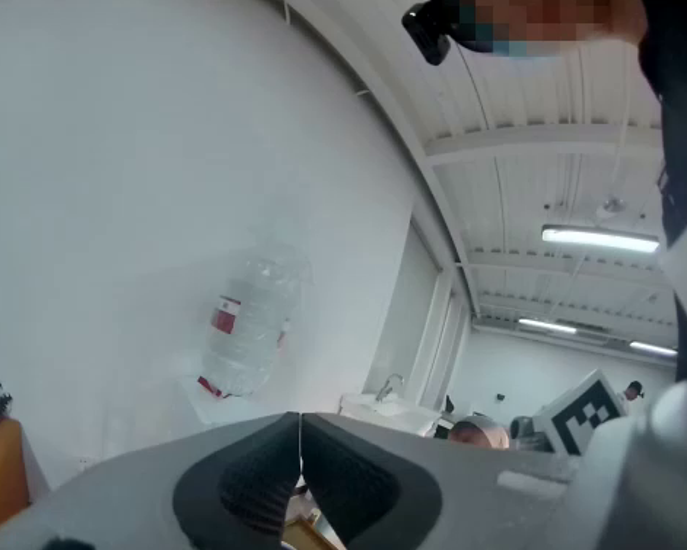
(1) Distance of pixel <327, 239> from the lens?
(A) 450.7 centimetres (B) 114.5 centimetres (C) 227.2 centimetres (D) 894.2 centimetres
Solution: (B)
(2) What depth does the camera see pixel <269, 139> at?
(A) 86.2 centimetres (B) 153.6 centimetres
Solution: (A)
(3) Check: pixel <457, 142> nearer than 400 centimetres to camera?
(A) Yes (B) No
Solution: (A)
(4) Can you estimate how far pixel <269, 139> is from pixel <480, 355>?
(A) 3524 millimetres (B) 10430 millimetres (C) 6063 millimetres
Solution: (C)
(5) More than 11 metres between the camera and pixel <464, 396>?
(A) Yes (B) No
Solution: (B)
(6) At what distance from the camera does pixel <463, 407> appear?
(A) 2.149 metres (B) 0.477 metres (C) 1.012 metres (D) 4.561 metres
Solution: (D)
